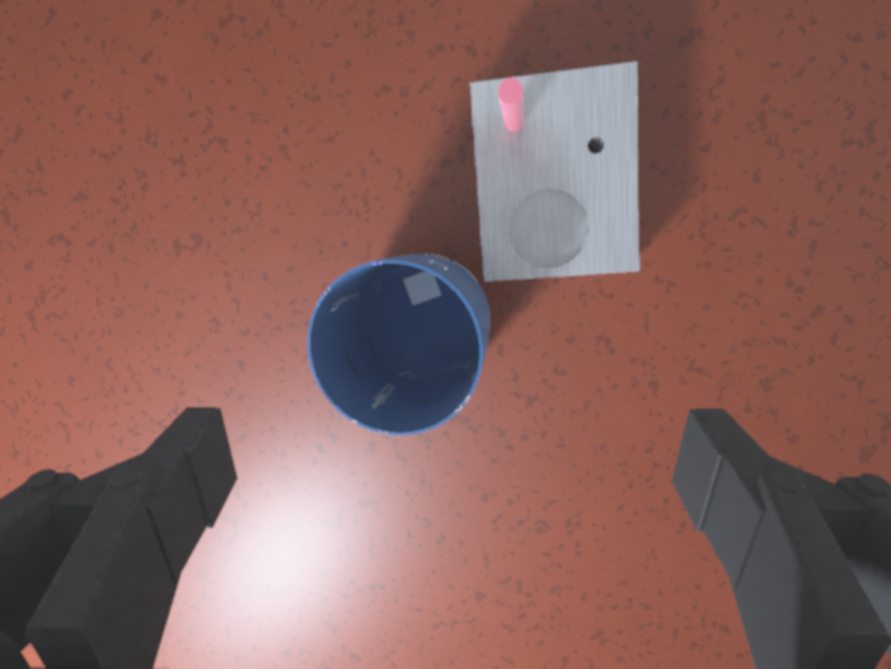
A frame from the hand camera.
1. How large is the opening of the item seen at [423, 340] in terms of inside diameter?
Approx. 85 millimetres
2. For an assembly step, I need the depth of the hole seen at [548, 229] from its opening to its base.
Approx. 6 millimetres
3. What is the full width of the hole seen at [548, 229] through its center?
Approx. 41 millimetres
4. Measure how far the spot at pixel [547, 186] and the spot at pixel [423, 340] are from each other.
Approx. 122 millimetres
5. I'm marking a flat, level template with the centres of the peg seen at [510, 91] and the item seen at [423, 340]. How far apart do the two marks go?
Approx. 125 millimetres
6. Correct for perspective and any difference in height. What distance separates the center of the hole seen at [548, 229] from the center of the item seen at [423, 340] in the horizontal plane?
Approx. 94 millimetres
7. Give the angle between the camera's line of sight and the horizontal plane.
Approx. 75°
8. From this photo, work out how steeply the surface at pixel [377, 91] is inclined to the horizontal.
Approx. 0°
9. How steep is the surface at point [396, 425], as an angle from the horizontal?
Approx. 89°
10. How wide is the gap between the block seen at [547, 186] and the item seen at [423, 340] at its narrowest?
Approx. 6 millimetres
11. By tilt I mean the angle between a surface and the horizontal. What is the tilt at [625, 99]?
Approx. 0°
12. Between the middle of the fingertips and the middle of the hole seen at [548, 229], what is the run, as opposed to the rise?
Approx. 54 millimetres
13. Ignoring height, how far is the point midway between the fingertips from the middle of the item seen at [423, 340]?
Approx. 49 millimetres
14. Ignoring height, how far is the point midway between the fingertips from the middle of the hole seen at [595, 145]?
Approx. 101 millimetres
